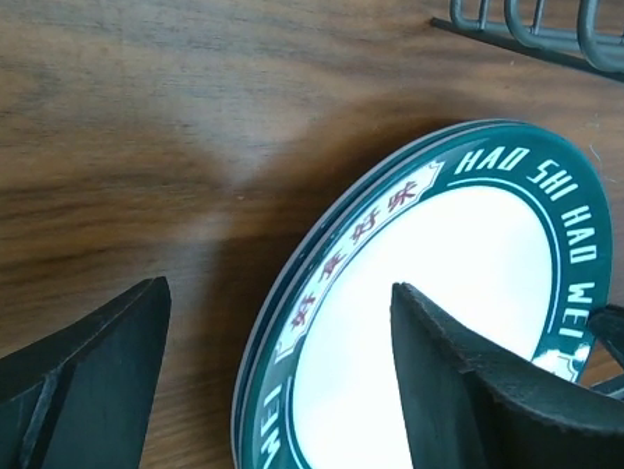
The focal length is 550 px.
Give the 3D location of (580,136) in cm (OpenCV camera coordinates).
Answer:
(13.4, -4.9, 26.8)

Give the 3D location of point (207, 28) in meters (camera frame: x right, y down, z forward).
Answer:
(-0.031, -0.060, 0.155)

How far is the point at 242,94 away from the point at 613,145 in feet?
0.716

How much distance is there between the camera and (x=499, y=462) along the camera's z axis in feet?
0.223

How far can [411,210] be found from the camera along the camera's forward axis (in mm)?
210

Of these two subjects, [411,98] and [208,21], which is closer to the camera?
[208,21]

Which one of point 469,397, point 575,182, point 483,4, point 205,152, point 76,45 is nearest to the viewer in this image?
point 469,397

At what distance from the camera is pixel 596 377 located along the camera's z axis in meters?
0.371

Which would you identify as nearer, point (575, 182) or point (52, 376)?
point (52, 376)

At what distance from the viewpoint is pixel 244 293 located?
196 millimetres

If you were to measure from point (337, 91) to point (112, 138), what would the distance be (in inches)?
3.02

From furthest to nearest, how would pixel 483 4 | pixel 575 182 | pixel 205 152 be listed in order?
pixel 575 182 > pixel 483 4 > pixel 205 152

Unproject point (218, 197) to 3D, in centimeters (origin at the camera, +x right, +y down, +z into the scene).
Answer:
(-3.0, -1.2, 17.7)

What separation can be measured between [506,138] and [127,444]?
0.532ft

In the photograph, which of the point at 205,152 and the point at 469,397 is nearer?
the point at 469,397

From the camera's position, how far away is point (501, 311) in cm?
27.0

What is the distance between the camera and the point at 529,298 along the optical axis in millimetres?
273

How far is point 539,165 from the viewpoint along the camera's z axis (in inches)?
8.80

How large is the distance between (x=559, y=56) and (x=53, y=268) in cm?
15.9

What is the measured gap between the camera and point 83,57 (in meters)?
0.141

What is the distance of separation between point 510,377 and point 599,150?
0.241 meters

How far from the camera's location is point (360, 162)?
20.3cm

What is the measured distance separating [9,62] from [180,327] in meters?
0.098
